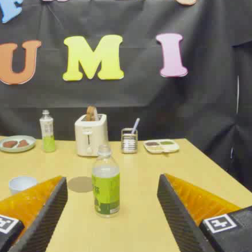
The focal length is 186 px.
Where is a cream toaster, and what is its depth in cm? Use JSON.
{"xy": [92, 134], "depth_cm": 74.0}
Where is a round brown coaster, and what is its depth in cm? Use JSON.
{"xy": [80, 184], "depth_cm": 51.2}
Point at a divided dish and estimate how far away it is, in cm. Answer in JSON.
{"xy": [161, 146], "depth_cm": 80.7}
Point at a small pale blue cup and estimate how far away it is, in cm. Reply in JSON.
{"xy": [22, 184], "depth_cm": 36.7}
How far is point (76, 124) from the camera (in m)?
0.75
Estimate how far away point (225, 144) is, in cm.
100.3
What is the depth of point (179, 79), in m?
1.03
